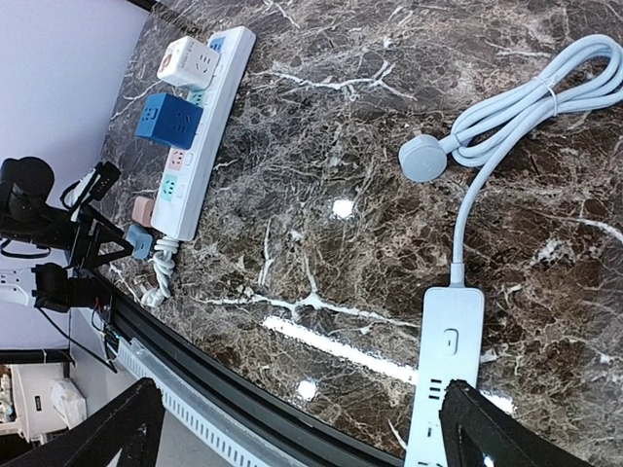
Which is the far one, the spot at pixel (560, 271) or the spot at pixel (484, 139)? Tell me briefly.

The spot at pixel (484, 139) is the more distant one.

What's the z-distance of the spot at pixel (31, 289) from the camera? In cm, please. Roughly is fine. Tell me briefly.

I'd estimate 46 cm.

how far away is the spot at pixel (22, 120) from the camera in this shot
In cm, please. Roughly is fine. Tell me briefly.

57 cm, roughly.

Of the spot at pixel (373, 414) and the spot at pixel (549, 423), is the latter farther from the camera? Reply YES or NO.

NO

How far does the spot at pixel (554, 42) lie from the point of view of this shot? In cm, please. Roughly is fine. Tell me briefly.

20 cm or so.

